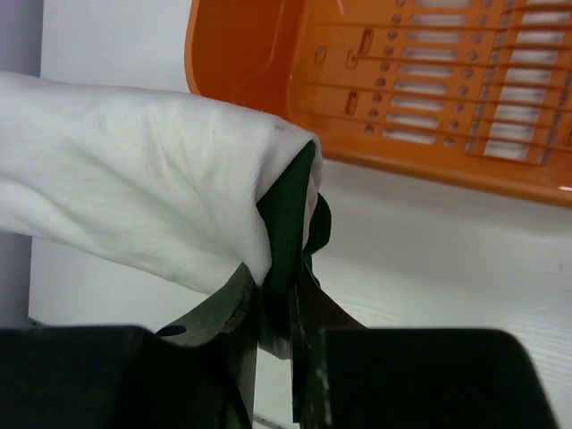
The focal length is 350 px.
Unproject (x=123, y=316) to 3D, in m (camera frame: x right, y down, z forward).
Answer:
(-0.251, 0.152, 0.536)

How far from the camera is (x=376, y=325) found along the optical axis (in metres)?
0.372

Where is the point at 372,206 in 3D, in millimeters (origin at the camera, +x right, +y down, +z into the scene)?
(89, -11, 372)

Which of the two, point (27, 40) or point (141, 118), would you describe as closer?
point (141, 118)

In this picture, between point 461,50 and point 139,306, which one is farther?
point 139,306

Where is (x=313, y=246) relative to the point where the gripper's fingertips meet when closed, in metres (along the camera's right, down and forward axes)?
(0.015, -0.008, -0.013)

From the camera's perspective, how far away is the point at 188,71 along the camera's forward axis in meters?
0.273

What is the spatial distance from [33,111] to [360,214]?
0.985ft

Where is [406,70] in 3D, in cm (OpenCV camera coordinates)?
(11.6, -14.4, 34.5)

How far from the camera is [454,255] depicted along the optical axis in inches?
13.34

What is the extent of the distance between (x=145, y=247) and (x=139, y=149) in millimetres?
40

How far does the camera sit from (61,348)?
3.3 cm

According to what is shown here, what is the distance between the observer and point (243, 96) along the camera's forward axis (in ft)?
1.085

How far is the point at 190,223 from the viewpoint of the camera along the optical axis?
13.2 cm

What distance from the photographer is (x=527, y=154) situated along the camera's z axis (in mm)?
298

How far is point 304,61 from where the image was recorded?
0.388 metres

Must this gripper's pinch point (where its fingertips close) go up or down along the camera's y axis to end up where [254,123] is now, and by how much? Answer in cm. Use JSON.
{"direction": "up", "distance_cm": 5.0}

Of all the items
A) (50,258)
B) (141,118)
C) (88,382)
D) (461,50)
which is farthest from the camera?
(50,258)

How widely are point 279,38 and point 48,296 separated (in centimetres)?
58.9

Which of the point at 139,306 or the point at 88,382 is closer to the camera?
the point at 88,382

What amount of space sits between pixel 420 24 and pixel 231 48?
0.603ft

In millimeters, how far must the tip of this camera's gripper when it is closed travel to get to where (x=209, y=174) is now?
51

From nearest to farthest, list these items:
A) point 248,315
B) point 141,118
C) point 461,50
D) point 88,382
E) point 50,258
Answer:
point 88,382, point 248,315, point 141,118, point 461,50, point 50,258

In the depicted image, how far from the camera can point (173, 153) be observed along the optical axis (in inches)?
4.86

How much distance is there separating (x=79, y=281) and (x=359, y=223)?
482mm

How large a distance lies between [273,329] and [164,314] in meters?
0.437

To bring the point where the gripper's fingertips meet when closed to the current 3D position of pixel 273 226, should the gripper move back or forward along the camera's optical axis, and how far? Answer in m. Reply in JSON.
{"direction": "back", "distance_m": 0.037}
